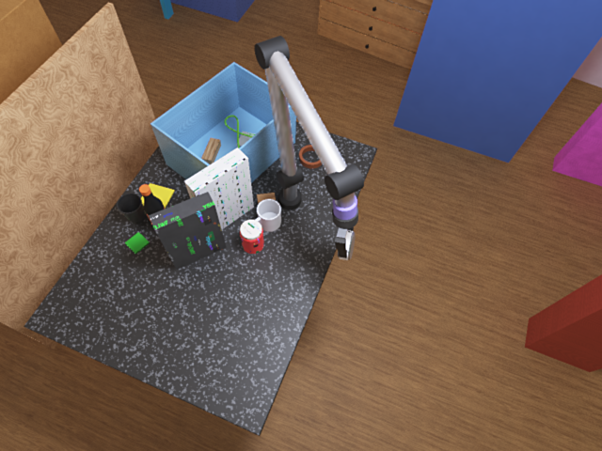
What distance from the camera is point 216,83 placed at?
5.124 feet

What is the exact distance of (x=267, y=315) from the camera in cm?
133.9

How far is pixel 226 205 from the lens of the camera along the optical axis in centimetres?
138.9

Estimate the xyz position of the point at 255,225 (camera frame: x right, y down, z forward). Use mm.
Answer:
(-147, -2, 1365)

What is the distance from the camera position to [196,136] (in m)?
1.648

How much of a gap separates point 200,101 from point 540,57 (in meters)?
1.638

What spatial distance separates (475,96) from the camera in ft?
7.772

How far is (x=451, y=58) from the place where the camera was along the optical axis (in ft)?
7.348

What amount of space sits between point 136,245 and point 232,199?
0.364m

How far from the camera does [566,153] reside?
2.520m

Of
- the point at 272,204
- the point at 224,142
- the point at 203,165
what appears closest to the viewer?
the point at 203,165

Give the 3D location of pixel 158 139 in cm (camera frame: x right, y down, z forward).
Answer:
(-49.3, -29.7, 147.6)

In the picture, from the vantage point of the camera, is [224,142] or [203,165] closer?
[203,165]

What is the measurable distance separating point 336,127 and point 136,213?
65.42 inches

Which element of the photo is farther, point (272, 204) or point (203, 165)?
point (272, 204)

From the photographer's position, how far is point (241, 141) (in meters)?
1.639

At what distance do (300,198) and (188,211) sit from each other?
45.1 cm

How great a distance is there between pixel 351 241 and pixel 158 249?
667 millimetres

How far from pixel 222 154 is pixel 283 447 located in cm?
127.4

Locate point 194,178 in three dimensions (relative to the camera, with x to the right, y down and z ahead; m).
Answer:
(-0.311, -0.135, 1.242)

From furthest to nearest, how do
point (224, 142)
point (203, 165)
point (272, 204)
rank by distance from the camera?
point (224, 142) > point (272, 204) > point (203, 165)

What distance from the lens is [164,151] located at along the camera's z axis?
60.10 inches
